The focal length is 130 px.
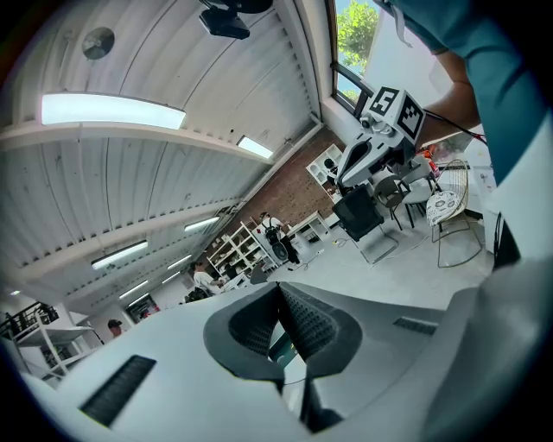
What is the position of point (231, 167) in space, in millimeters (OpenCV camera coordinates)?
(-1519, -1675, 3967)

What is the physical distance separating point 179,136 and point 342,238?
487.5 cm

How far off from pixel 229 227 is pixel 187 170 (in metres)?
4.938

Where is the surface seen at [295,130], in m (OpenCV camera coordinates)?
(0.686, -3.456, 4.560)

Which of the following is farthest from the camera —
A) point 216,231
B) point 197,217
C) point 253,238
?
point 216,231

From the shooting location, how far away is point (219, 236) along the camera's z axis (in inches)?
288.68

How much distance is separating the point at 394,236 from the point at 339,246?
1.722m

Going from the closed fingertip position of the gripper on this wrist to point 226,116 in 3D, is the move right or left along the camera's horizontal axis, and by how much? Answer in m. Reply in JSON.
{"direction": "left", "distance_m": 1.077}

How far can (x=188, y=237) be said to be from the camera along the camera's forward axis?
20.067 ft

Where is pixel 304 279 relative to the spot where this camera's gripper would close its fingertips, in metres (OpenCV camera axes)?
(0.755, 1.686, 3.347)

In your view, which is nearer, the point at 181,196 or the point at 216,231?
the point at 181,196

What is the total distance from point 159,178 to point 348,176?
136.16 inches

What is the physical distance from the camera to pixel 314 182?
5395 mm

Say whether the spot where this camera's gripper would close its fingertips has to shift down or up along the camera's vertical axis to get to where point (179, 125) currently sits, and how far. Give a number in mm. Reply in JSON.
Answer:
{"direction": "up", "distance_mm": 1319}

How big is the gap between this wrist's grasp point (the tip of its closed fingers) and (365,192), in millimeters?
2447

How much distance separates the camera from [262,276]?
3586 mm

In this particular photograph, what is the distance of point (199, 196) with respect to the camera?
4.015 meters

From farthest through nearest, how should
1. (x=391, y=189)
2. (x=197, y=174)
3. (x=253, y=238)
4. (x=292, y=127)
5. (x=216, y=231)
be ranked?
1. (x=216, y=231)
2. (x=253, y=238)
3. (x=292, y=127)
4. (x=197, y=174)
5. (x=391, y=189)

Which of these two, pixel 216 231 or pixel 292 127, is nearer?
pixel 292 127

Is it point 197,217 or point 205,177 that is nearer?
point 205,177

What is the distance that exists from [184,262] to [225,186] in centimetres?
616.4

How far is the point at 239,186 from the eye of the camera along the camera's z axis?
572.2 centimetres

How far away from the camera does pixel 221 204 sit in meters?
5.501

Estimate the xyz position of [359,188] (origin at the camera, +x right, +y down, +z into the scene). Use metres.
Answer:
(1.368, -0.493, 1.936)

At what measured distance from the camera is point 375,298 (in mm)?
1444

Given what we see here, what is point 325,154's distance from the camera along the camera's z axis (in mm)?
4682

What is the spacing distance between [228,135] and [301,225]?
420.8 centimetres
